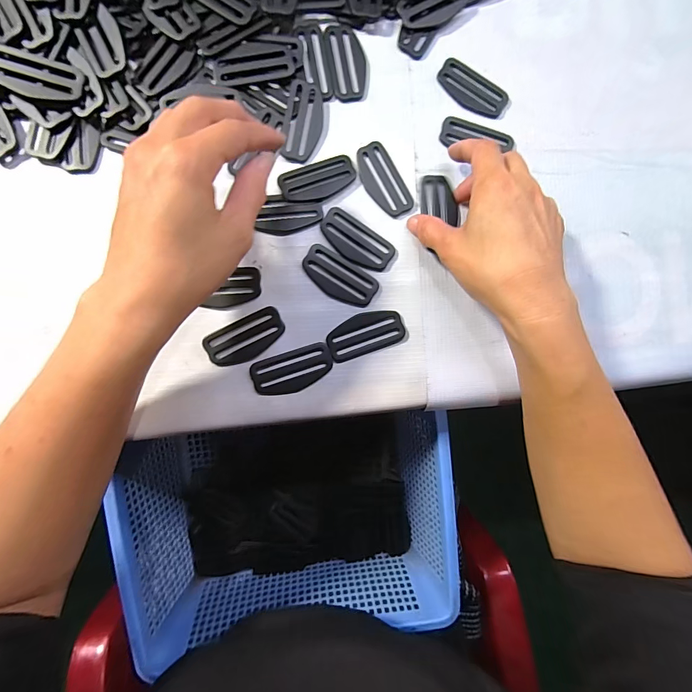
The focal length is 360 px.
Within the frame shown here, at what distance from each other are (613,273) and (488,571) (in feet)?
1.155

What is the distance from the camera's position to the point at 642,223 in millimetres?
298

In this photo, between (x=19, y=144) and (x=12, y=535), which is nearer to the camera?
(x=12, y=535)

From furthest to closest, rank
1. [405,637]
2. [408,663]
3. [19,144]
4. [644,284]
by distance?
[644,284]
[19,144]
[405,637]
[408,663]

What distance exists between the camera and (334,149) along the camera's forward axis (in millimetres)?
279

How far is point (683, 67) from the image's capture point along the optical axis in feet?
1.012

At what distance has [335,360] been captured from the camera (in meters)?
0.272

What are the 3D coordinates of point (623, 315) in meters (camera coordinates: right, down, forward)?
(0.228, -0.025, 0.294)

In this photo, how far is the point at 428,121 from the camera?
11.32 inches

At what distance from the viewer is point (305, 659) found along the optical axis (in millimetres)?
213

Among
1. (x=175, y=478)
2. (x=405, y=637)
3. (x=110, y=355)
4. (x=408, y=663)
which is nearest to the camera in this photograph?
(x=110, y=355)

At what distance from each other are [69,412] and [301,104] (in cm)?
25.9

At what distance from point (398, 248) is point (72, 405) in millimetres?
231

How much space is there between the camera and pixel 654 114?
301 mm

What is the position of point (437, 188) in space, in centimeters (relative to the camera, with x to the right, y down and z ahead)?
(7.2, -12.4, 28.3)

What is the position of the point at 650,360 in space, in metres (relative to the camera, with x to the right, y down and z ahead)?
(0.246, 0.012, 0.290)

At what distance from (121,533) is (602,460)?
1.220 ft

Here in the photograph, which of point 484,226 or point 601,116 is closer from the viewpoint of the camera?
point 484,226

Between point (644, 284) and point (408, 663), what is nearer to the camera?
point (408, 663)

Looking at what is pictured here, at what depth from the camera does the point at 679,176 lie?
303mm

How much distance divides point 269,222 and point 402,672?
0.979 ft

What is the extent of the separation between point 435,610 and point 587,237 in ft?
1.219

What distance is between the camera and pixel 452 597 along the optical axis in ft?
1.141
